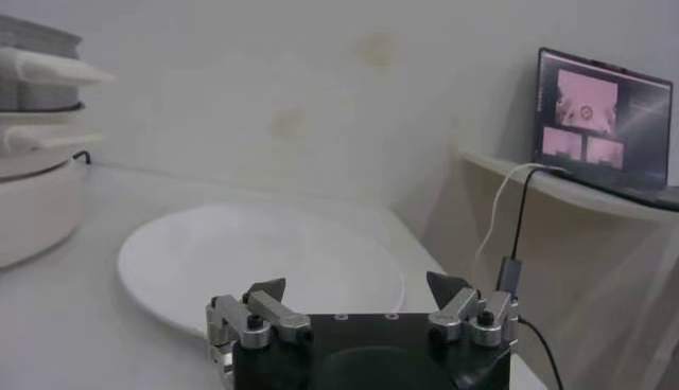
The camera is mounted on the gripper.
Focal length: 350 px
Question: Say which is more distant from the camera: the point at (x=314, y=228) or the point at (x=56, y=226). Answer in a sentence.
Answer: The point at (x=314, y=228), it's more distant.

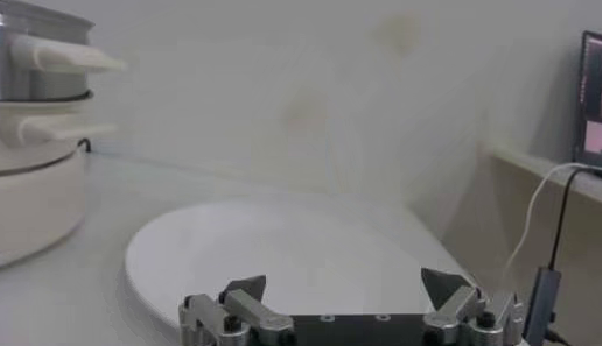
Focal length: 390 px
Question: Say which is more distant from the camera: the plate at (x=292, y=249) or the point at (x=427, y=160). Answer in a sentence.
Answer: The point at (x=427, y=160), it's more distant.

